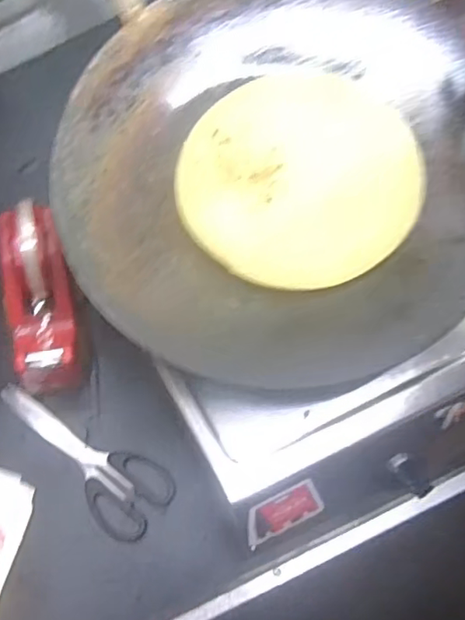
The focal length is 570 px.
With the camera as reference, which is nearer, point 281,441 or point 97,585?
point 281,441

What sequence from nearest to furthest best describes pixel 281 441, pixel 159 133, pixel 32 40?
pixel 281 441, pixel 159 133, pixel 32 40

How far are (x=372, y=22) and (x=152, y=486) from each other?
42.5cm

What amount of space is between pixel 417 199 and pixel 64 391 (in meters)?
0.346

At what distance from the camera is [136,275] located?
449 mm

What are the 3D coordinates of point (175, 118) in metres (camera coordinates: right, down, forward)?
(-0.052, -0.149, 0.504)

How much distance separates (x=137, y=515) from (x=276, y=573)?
14.1cm

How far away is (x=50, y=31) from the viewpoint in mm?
721

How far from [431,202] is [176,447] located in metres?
0.290

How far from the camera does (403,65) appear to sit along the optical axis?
525mm

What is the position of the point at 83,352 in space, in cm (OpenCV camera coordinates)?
(-15.3, 4.4, 57.3)

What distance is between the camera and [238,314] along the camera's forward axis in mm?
454

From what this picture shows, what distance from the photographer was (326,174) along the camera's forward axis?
502mm

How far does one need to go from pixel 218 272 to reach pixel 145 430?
18.8cm

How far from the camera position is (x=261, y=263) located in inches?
18.46

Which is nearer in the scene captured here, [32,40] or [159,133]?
[159,133]

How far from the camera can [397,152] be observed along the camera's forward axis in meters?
0.504

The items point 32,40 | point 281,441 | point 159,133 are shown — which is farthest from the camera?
point 32,40

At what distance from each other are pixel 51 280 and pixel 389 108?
0.304m

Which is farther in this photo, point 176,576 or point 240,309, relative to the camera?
point 176,576

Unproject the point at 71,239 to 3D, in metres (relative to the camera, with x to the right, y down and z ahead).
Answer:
(-0.125, -0.052, 0.441)

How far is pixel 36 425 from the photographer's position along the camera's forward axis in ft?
1.765

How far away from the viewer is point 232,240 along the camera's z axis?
1.552 ft
